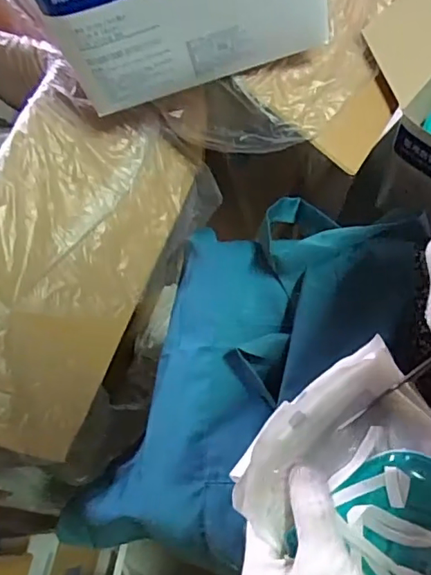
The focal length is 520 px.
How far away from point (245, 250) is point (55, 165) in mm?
222

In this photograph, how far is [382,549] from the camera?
0.30 meters

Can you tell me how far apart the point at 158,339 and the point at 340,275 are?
648 millimetres

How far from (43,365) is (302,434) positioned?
1.100 feet

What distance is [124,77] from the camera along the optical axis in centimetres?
53.6

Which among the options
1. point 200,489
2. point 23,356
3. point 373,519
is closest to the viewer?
point 373,519

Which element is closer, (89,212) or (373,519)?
(373,519)

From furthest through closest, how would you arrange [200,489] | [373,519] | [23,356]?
[23,356] > [200,489] > [373,519]

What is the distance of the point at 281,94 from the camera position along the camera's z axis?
0.59m

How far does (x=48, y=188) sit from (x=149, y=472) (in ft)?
1.02

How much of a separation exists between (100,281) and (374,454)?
0.39 meters

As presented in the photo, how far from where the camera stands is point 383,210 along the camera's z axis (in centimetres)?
73.6

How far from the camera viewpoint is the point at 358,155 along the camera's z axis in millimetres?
596

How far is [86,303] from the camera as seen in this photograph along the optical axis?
59.9 cm

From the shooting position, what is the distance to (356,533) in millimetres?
302

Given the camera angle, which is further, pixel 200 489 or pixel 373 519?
pixel 200 489

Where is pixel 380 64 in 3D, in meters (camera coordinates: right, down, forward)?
(0.209, -0.277, 0.624)

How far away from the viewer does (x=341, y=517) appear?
305 mm

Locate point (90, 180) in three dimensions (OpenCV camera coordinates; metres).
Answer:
(-0.130, -0.115, 0.604)

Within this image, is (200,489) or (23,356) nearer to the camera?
(200,489)

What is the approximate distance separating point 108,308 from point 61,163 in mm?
164

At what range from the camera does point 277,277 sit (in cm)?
51.3

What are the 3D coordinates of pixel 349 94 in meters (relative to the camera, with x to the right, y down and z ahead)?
(0.165, -0.229, 0.605)
